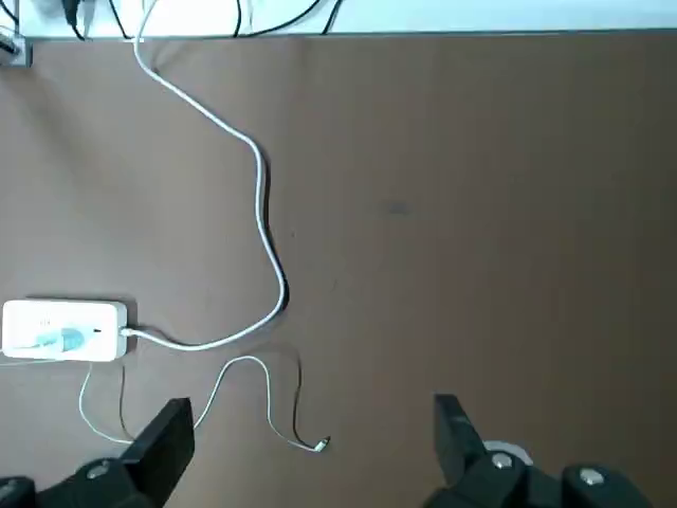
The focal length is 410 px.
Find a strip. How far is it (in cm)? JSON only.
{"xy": [65, 329], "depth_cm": 61.5}
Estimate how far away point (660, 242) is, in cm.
59.5
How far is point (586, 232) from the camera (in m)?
0.601
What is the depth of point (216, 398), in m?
0.635
